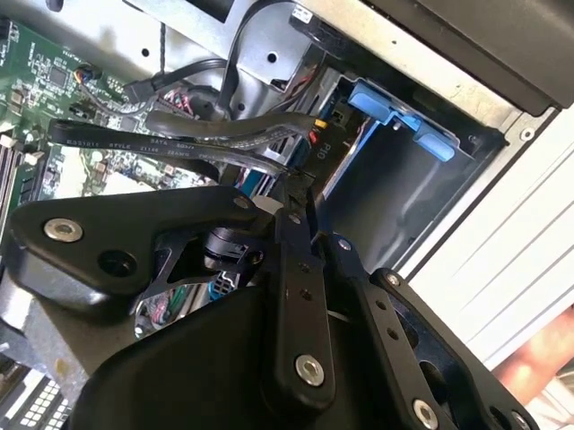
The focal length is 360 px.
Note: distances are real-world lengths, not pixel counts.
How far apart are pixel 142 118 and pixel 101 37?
0.214 ft

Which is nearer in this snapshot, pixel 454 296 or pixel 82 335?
pixel 82 335

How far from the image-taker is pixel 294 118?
0.14m

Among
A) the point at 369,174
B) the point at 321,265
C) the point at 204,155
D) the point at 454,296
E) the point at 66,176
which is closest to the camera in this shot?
the point at 321,265

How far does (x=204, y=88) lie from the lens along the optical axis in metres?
0.27

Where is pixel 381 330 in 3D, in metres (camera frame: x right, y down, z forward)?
(0.022, 0.026, 0.081)

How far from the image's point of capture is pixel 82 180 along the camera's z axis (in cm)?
30.2

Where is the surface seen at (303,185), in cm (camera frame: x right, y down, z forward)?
(0.7, -1.2, 14.9)

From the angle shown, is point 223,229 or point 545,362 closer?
point 223,229

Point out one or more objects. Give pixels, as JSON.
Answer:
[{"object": "flat black wire", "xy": [178, 143]}]

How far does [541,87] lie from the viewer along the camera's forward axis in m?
0.12

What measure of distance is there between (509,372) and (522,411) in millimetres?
589

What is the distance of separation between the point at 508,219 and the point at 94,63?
383 millimetres

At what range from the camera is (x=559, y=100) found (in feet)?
0.40

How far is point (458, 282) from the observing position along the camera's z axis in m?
0.36

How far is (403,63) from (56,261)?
0.381ft

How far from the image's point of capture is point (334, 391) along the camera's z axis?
0.207 feet

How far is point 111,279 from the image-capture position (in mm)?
65
